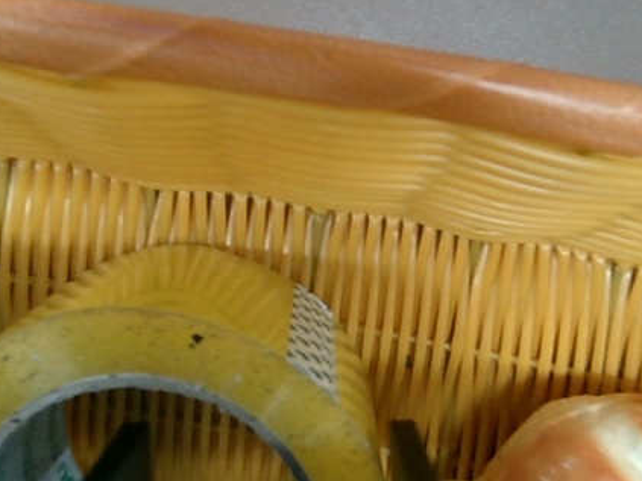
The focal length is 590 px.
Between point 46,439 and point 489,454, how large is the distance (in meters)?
0.129

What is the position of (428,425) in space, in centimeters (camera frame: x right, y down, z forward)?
(3.2, 5.5, 17.6)

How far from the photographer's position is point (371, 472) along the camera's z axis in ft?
0.413

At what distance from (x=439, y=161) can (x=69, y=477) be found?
0.467ft

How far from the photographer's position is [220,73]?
0.300 ft

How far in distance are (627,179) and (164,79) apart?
0.272 feet

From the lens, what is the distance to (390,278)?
0.166 metres

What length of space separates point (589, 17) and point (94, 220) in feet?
0.476

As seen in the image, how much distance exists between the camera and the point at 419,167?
0.397ft

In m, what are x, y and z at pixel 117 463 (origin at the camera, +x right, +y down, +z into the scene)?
(-0.047, 0.052, 0.135)

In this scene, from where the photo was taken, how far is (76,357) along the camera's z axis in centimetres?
11.8

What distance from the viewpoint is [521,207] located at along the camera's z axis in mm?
130

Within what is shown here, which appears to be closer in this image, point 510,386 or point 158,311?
point 158,311

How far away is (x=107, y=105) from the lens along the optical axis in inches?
4.05

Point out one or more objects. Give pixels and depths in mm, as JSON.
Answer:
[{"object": "croissant-like toy", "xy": [615, 463], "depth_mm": 142}, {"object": "tape", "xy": [198, 349], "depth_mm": 118}]

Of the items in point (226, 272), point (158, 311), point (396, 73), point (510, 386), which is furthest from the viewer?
point (510, 386)

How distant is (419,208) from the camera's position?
0.148 m

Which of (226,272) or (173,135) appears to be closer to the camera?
(173,135)
